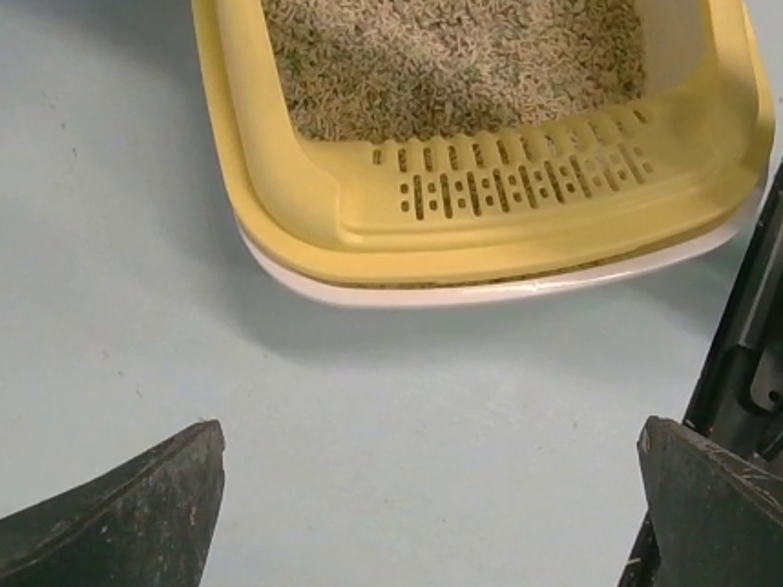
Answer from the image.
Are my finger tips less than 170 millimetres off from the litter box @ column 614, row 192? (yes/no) No
